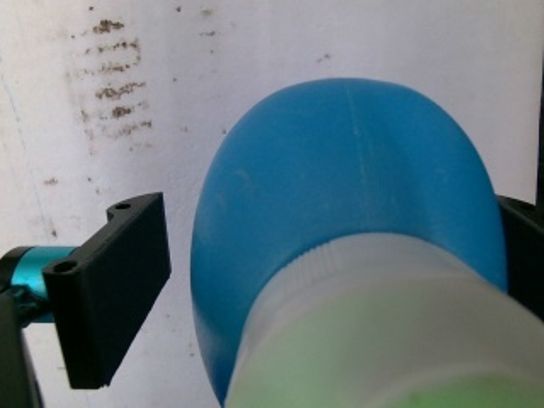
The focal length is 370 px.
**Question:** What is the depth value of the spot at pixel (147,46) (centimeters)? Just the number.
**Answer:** 20.4

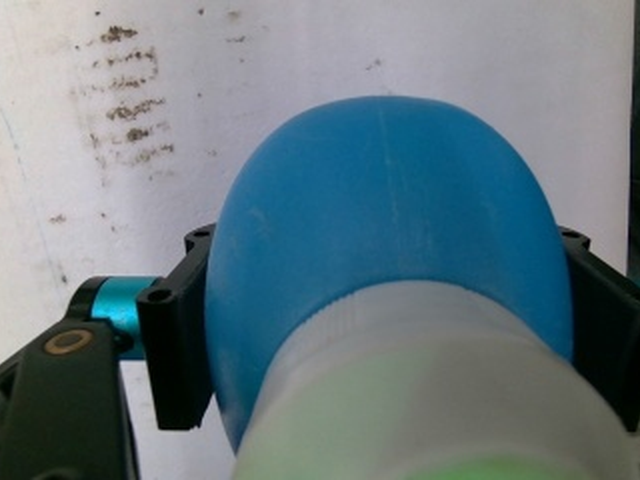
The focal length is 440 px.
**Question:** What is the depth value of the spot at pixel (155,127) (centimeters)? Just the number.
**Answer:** 21.2

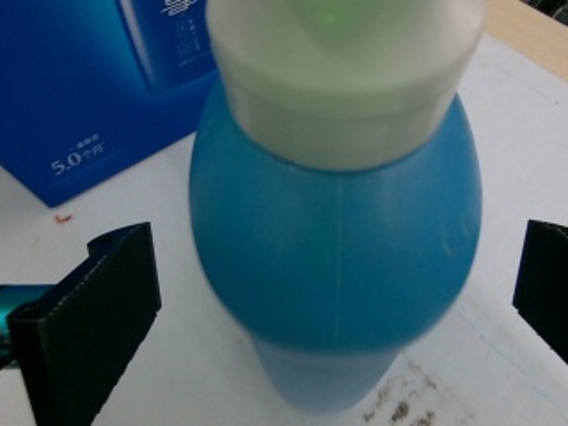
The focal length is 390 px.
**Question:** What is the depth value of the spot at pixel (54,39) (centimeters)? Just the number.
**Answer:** 18.3

